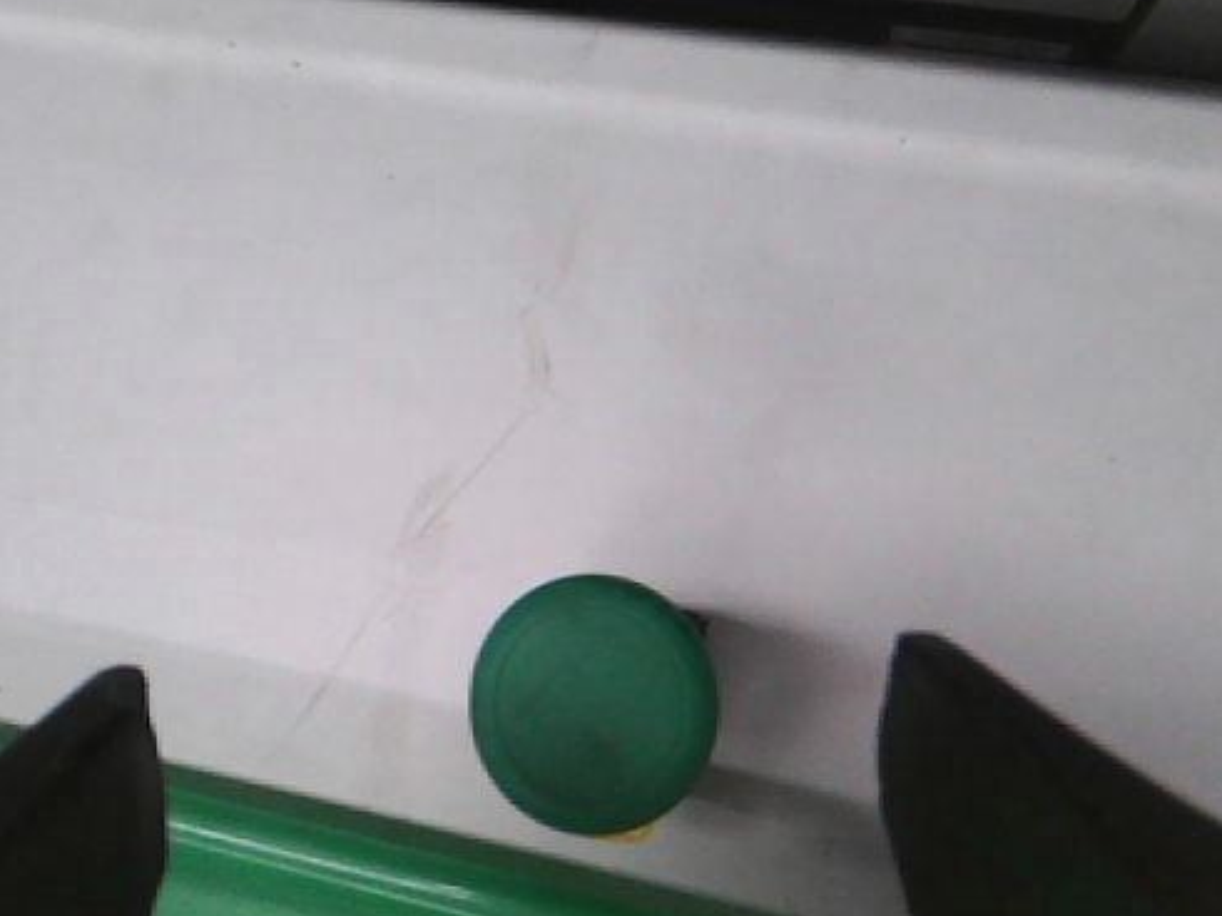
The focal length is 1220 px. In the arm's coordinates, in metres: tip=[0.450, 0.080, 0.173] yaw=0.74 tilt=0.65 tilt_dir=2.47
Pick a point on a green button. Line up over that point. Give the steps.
Green button: at (596, 700)
Going straight down, the gripper lands at: (596, 753)
Gap right in the picture ≈ 0.000 m
Gap up in the picture ≈ 0.008 m
Picture right, in the arm's axes = (cos(yaw), sin(yaw)) = (cos(0.74), sin(0.74)) = (0.738, 0.674)
Picture up, in the arm's axes = (-sin(yaw), cos(yaw)) = (-0.674, 0.738)
Move = gap right · picture right + gap up · picture up = 0.000 · (0.738, 0.674) + 0.008 · (-0.674, 0.738) = (-0.005, 0.006) m
Target = tip + move = (0.450, 0.080) + (-0.005, 0.006) = (0.445, 0.086) m
Distance to move = √((-0.005)² + 0.006²) = 0.008 m
Lined up to begin with (within 0.02 m)? 0.008 < 0.02, so yes
